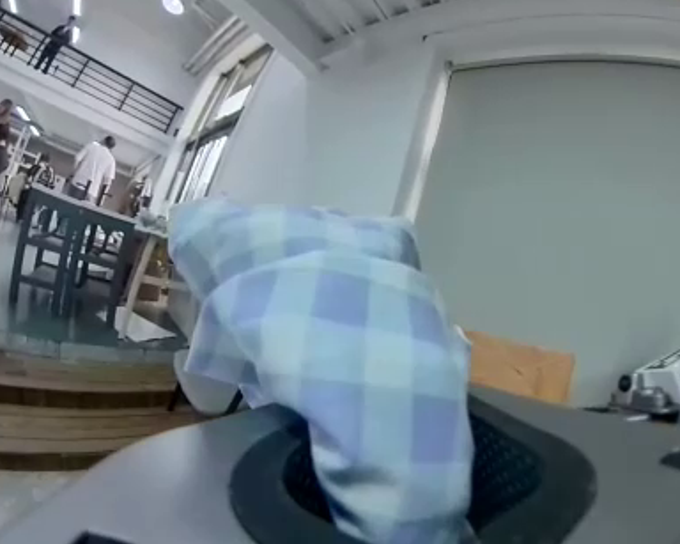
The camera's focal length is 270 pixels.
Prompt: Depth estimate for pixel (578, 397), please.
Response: 30 in

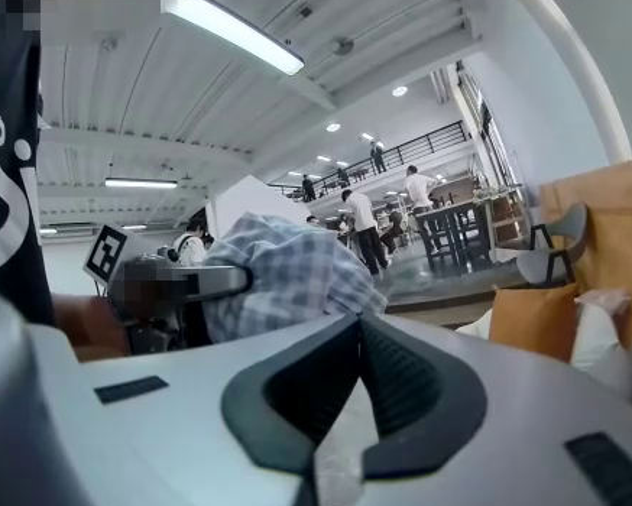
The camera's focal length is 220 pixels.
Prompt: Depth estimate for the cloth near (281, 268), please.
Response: 8 in

